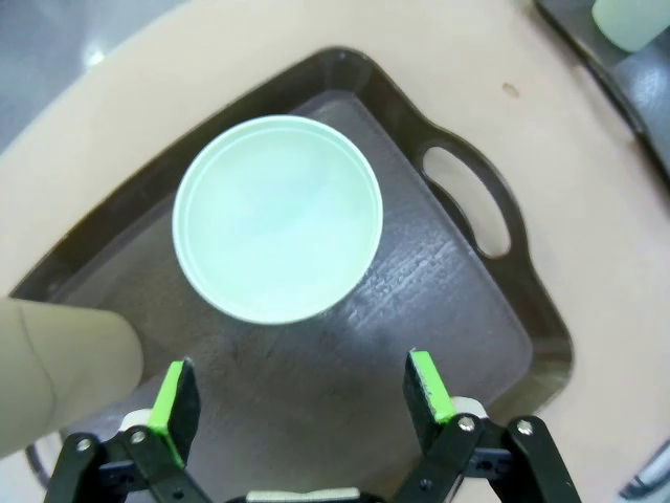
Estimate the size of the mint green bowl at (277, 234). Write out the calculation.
Physical size ≈ 11.3 cm
Edge pixels: (172, 220), (382, 220)
Size in pixels = 382 - 172 = 210 px
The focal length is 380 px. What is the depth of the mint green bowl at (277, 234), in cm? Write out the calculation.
Distance from the camera = focal length * physical size / size in pixels = 380 * 11.3 / 210 = 20.4 cm
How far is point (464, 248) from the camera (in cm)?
24.4
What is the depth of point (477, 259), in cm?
24.3
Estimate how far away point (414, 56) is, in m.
0.263
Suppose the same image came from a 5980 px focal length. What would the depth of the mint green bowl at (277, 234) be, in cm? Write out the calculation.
Distance from the camera = focal length * physical size / size in pixels = 5980 * 11.3 / 210 = 321.8 cm
